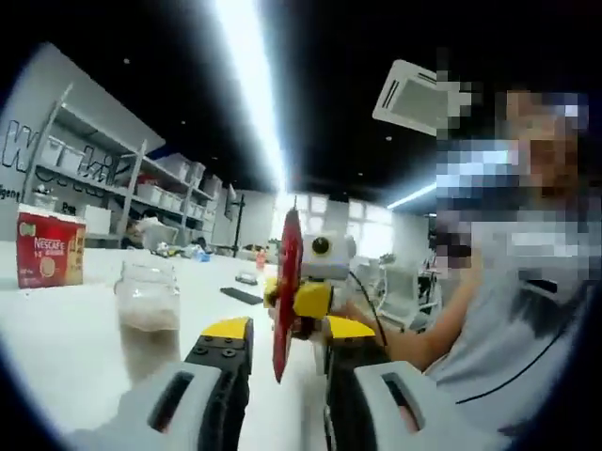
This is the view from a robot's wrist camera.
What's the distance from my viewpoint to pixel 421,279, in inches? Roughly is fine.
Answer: 110in
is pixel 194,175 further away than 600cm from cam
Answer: no
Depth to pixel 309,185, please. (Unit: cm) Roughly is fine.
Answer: 489cm
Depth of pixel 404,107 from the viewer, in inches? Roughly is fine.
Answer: 63in
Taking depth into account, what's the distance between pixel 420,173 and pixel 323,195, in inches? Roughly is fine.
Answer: 104in
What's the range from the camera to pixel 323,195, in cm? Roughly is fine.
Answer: 519cm
